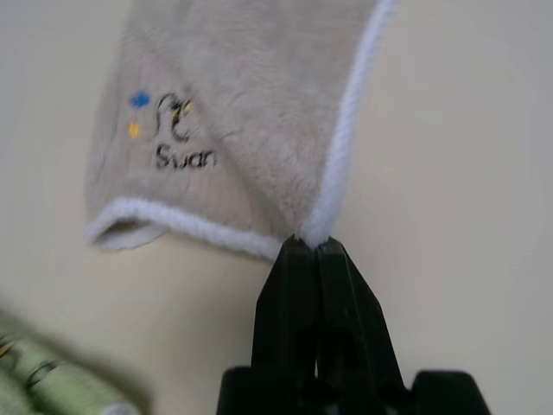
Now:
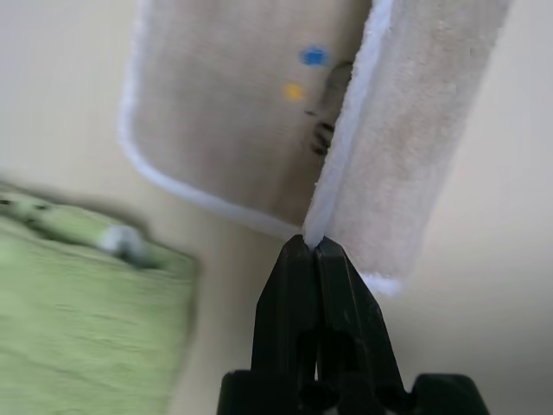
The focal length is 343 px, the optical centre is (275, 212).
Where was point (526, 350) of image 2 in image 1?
out of view
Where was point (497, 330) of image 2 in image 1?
out of view
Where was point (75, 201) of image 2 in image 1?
[78, 357]
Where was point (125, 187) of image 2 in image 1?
[133, 348]
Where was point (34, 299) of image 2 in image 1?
out of view
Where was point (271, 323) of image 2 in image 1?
on the gripper
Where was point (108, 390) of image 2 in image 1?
out of view
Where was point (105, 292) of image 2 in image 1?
out of view
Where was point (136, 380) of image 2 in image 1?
out of view
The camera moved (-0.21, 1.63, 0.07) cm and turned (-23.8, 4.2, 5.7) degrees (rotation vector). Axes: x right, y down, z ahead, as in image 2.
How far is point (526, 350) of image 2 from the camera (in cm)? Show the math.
Match in image 1: out of view, so can't triangulate
Depth ≈ 15.7 cm
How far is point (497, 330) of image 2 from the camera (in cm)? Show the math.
Match in image 1: out of view, so can't triangulate
Depth ≈ 15.9 cm
